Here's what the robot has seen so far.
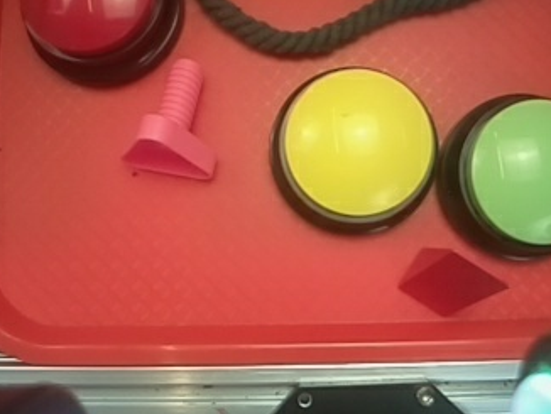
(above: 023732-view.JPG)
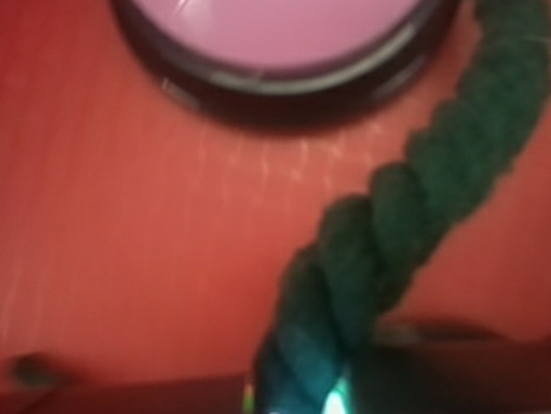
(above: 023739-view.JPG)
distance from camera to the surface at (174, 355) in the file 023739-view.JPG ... 140 mm
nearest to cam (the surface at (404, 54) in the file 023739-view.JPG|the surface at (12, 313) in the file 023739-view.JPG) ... the surface at (404, 54) in the file 023739-view.JPG
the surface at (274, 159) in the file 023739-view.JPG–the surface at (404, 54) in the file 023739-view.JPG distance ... 41 mm
